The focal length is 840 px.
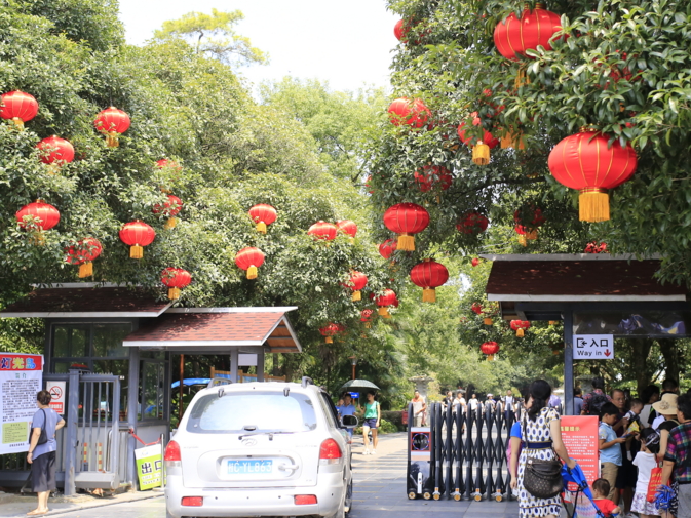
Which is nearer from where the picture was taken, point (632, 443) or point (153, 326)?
point (632, 443)

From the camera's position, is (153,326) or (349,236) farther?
(349,236)

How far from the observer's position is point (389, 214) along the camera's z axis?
10307 mm

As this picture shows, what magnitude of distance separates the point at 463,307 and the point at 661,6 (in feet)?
80.6

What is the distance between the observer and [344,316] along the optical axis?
21625 millimetres

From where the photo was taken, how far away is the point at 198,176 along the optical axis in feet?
58.5

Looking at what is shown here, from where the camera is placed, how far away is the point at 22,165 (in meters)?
11.3

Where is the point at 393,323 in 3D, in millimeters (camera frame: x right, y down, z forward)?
(1723, 2301, 29788)

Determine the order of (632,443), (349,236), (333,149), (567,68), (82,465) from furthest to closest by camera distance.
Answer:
(333,149), (349,236), (82,465), (632,443), (567,68)

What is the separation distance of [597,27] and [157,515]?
847 centimetres

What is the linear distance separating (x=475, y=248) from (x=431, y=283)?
4.60 ft

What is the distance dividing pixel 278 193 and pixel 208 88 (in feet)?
16.3

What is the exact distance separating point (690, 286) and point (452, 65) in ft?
12.5

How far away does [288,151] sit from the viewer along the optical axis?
26242 millimetres

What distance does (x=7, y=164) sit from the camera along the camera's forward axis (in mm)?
11140

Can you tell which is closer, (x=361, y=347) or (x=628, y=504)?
(x=628, y=504)

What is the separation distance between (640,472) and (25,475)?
31.1 feet

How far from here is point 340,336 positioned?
78.2 feet

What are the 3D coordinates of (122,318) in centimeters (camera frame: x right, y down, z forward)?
(-375, 101, 1439)

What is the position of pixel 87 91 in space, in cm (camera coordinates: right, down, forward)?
(-452, -294, 1503)

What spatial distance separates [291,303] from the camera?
70.8 feet

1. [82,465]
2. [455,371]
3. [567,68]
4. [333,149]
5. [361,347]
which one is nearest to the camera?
[567,68]

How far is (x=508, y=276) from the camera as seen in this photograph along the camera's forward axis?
1114 centimetres
